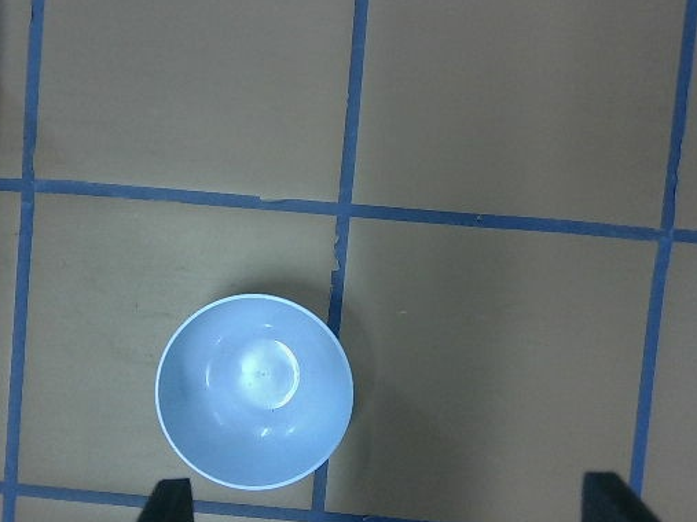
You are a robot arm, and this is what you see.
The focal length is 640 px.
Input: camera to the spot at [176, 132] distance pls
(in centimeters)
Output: 47.8
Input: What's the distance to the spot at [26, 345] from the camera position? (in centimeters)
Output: 48.7
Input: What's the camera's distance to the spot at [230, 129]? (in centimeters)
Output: 47.8
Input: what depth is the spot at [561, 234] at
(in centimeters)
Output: 48.2
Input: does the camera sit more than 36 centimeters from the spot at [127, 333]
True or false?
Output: true
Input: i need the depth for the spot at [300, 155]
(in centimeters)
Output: 47.9
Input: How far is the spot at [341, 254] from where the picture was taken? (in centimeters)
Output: 48.5
